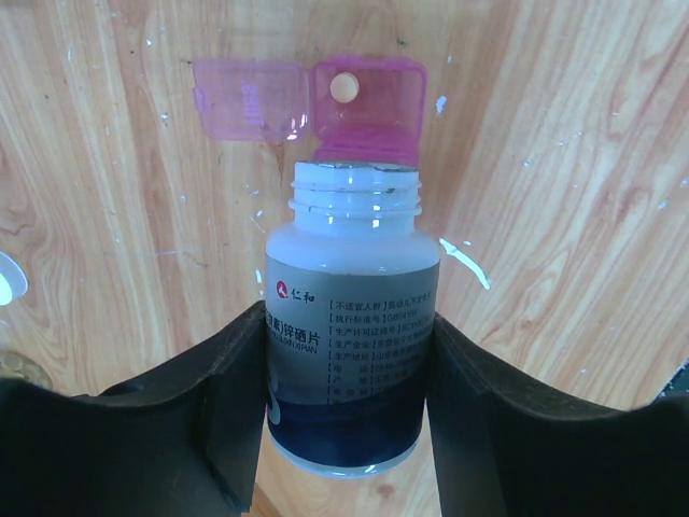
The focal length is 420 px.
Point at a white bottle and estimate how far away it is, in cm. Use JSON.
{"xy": [352, 269], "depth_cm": 10.1}
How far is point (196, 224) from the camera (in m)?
0.214
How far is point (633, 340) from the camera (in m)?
0.194
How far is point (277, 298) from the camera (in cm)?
11.1
